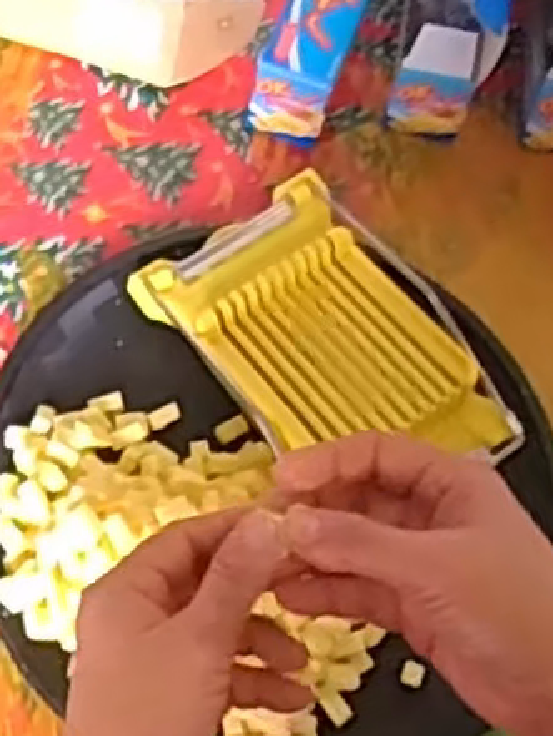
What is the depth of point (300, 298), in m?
0.599
